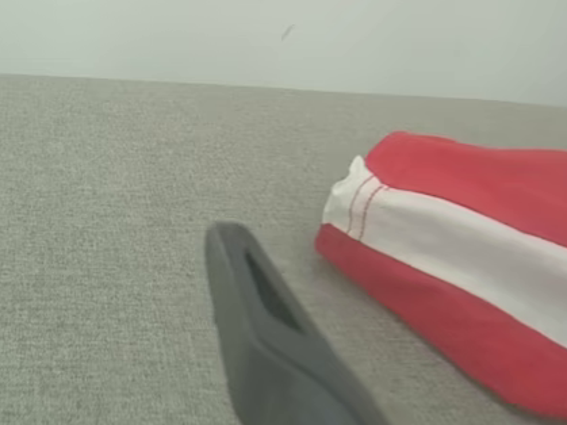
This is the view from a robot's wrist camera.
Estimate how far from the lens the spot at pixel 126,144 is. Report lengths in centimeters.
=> approx. 36.7 centimeters
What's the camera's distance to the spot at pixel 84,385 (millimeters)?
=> approx. 219 millimeters
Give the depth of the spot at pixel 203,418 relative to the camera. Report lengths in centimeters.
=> approx. 22.4 centimeters
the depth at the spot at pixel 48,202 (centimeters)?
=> approx. 29.7 centimeters
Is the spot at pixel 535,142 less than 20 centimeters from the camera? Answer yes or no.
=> no
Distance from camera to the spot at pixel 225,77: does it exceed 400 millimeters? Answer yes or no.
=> yes
